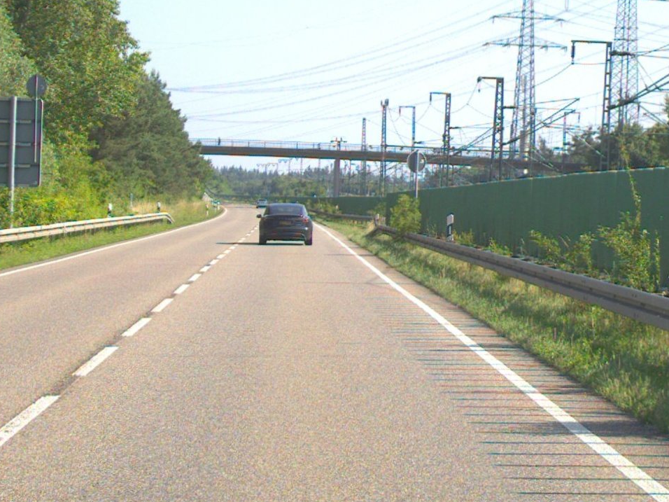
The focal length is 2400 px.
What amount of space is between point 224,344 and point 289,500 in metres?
12.5

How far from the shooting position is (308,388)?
1920 centimetres

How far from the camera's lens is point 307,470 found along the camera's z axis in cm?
1344

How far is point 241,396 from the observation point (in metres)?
18.4

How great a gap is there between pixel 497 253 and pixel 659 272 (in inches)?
761

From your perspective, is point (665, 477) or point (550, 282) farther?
point (550, 282)

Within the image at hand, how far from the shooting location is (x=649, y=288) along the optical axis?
959 inches

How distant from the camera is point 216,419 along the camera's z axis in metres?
16.5

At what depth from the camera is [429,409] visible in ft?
57.4

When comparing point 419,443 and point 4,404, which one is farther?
point 4,404

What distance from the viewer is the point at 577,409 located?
17.6 m

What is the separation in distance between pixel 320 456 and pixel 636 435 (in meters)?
2.62

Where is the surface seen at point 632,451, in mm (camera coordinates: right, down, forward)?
(1842, 1231, 14823)

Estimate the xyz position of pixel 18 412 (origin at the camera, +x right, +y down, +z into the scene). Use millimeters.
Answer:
(-2190, 1111, 16611)

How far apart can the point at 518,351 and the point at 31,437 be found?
10.1 meters

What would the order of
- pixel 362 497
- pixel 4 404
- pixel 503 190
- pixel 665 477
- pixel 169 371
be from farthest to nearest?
1. pixel 503 190
2. pixel 169 371
3. pixel 4 404
4. pixel 665 477
5. pixel 362 497

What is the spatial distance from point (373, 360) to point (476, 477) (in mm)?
9221

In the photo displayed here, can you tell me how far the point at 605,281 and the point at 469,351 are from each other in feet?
11.9

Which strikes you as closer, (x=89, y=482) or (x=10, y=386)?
(x=89, y=482)

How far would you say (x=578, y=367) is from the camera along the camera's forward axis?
2190cm

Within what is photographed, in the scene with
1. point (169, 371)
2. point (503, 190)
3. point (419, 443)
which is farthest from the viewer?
point (503, 190)

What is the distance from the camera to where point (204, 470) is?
43.8ft

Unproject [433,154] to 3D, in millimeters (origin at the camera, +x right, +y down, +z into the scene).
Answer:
(2837, -2751, 68602)
